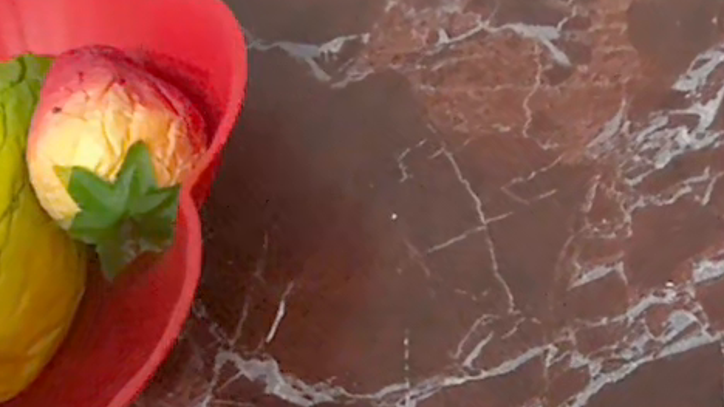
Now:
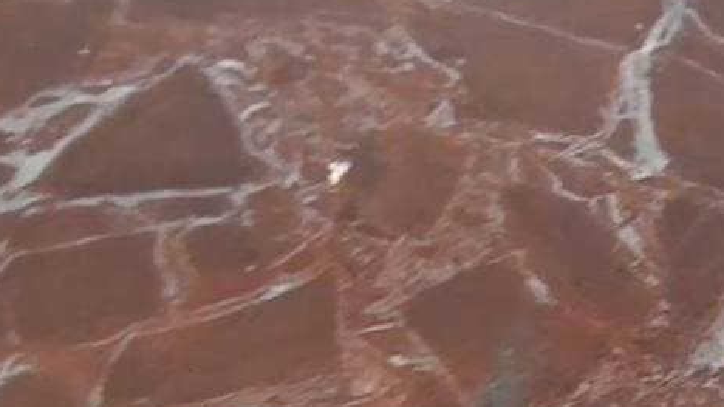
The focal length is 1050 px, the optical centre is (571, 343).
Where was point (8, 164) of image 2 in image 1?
[692, 114]
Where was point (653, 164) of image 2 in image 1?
out of view
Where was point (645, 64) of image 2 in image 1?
out of view
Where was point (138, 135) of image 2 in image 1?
out of view
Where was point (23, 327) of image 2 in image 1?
out of view
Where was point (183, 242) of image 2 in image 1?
out of view
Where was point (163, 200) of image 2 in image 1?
out of view
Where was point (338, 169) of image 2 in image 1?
out of view
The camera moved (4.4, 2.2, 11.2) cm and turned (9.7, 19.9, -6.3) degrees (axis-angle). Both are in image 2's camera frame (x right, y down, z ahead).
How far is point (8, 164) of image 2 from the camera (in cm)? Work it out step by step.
Match in image 1: (692, 114)
Lens distortion: small, but non-square pixels can throw off triangulation
Depth by eye ≈ 22.0 cm
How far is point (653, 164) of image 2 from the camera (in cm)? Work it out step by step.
Match in image 1: out of view, so can't triangulate
Depth by eye ≈ 24.6 cm
